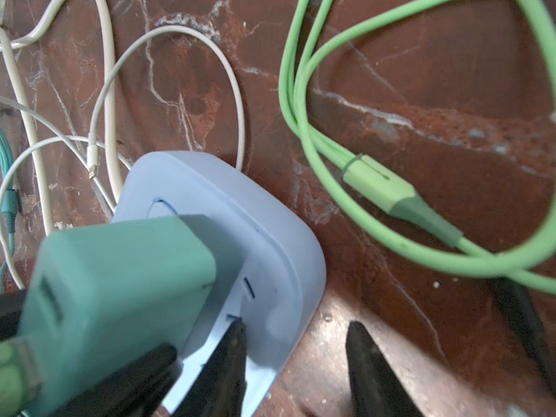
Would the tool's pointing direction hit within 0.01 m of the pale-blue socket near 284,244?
nope
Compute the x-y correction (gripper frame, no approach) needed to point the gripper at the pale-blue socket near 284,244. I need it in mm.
left: 2; up: 26
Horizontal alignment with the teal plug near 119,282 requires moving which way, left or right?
left
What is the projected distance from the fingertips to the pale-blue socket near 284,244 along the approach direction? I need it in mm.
13
